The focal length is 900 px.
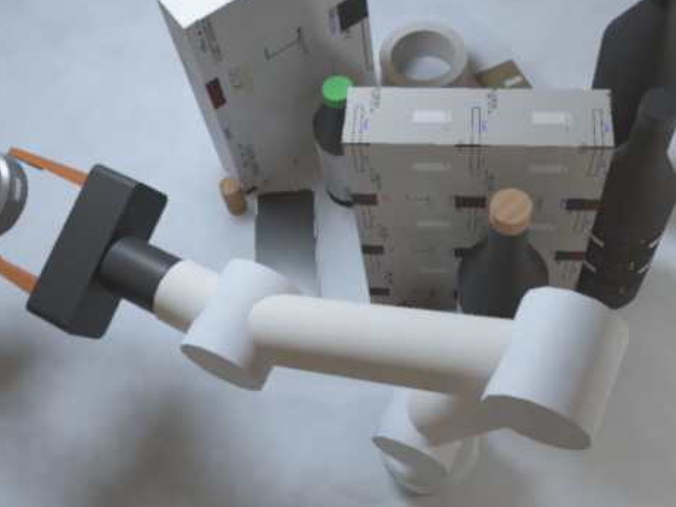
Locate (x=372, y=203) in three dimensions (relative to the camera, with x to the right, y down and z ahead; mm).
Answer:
(30, -43, 771)

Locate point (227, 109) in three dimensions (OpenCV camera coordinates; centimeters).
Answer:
(-11.2, -14.6, 91.0)

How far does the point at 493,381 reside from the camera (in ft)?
1.876

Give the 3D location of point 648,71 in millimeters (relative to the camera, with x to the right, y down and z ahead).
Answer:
(268, -157, 772)

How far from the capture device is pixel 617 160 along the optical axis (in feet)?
2.473

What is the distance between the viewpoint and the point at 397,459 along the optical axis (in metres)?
0.820

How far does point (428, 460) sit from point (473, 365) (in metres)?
0.213

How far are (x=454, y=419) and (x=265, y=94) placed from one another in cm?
41.0

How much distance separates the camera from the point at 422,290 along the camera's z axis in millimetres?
914

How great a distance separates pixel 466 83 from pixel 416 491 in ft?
1.616

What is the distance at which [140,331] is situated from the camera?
0.979 metres

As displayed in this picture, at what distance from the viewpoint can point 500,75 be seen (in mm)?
1087

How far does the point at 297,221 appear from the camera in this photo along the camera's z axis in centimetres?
101.3

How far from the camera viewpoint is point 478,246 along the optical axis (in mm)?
738

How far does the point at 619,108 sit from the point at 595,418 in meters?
0.369

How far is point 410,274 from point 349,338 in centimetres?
25.6

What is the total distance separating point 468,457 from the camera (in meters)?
0.843

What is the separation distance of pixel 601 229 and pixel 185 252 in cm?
46.0
